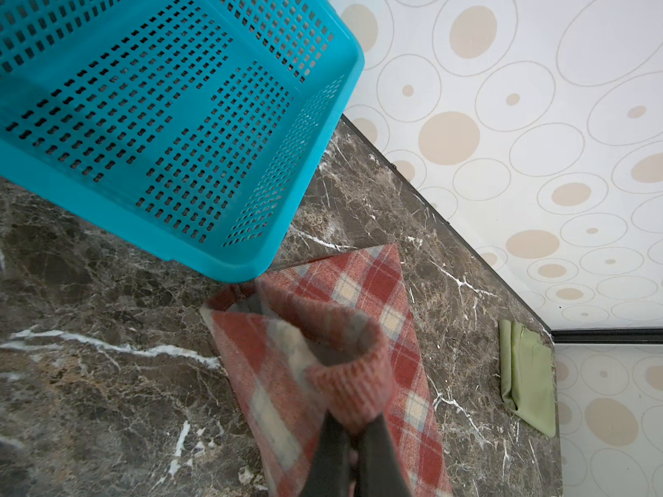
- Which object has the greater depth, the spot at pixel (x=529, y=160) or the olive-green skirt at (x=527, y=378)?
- The olive-green skirt at (x=527, y=378).
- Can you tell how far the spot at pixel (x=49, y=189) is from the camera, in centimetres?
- About 17.4 cm.
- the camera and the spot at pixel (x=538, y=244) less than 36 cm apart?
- No.
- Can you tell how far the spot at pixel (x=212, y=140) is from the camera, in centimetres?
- About 34.1 cm.
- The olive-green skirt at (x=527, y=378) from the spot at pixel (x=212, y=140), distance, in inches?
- About 29.9 in.
